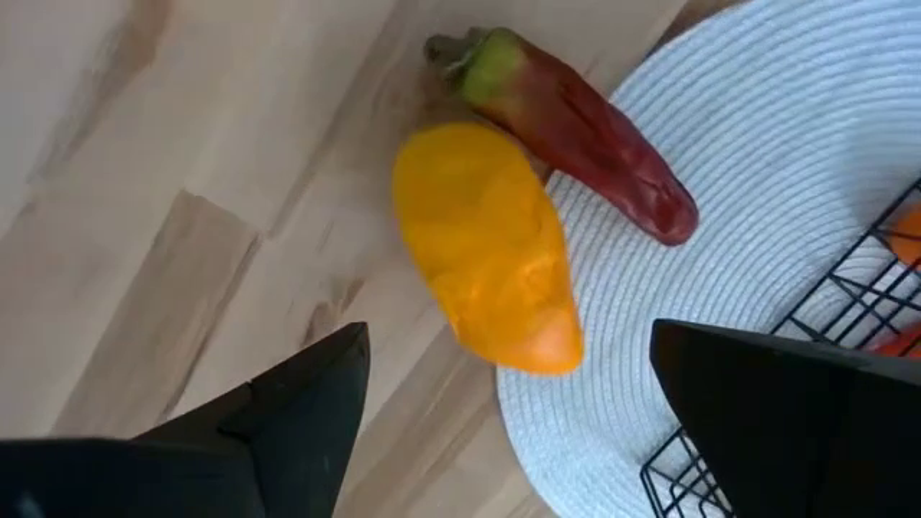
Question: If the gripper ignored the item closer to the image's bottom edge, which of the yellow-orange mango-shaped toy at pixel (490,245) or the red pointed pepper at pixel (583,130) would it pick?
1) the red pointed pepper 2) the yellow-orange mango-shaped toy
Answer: 1) the red pointed pepper

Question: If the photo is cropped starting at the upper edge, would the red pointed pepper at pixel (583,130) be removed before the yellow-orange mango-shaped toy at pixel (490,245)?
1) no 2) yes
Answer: 2) yes

